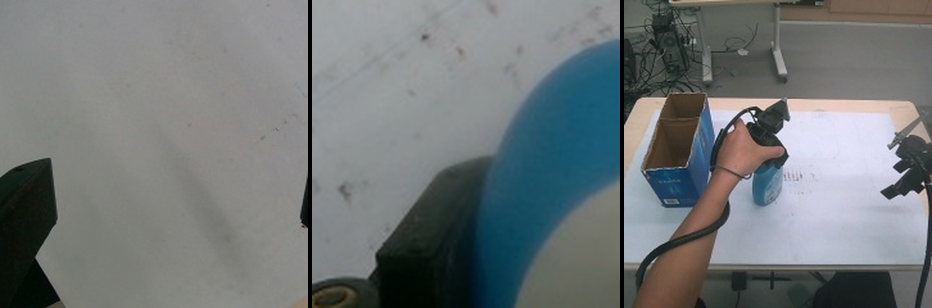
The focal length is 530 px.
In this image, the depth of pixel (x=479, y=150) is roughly 9 in.
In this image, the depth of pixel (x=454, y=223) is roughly 3 in.
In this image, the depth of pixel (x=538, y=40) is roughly 9 in.
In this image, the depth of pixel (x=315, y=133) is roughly 10 in.
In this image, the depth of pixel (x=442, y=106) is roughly 9 in.
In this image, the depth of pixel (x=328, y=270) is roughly 10 in.
